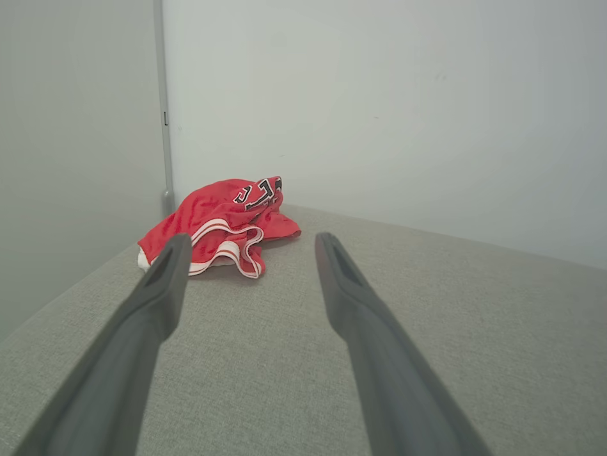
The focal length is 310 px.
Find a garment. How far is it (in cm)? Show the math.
Position in the image: (230, 216)
Edges: (147, 234), (297, 225)
Size in pixels = √((297 - 147)² + (234 - 225)²) = 150 px
Physical size ≈ 20.4 cm
Depth = focal length × physical size / size in pixels = 310 × 20.4 / 150 = 42.2 cm
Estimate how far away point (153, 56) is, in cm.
75.9
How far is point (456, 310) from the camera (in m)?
0.33
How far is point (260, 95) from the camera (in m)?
0.75
